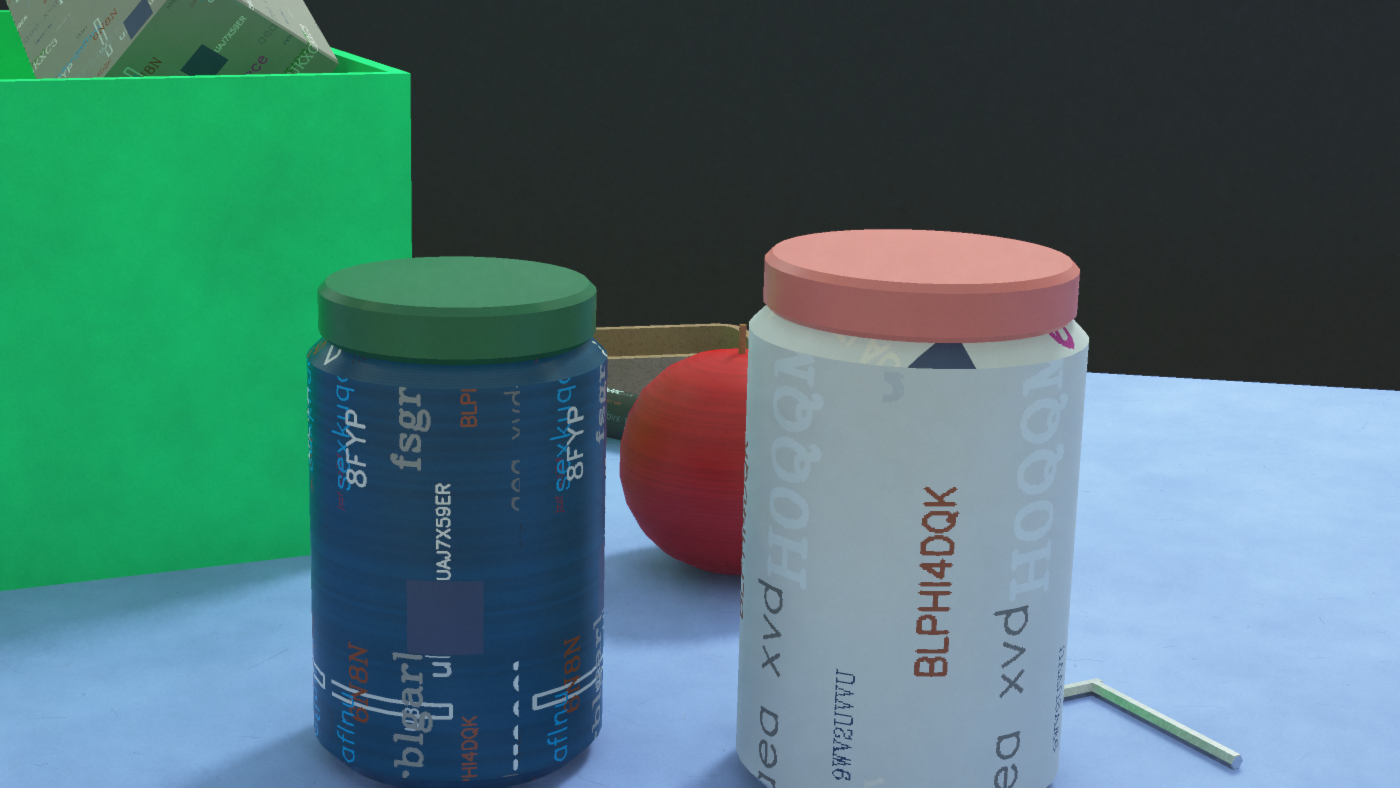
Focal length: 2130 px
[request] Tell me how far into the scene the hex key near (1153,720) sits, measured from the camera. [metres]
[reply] 0.626 metres
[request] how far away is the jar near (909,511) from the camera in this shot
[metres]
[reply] 0.530 metres
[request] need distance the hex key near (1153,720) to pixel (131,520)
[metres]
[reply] 0.348 metres
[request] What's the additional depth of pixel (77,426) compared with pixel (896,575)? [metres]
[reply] 0.181 metres
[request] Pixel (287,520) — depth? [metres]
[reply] 0.754 metres
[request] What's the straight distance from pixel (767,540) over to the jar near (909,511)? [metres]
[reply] 0.044 metres
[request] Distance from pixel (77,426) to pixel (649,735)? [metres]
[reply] 0.236 metres
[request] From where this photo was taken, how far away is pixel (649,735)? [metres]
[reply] 0.613 metres
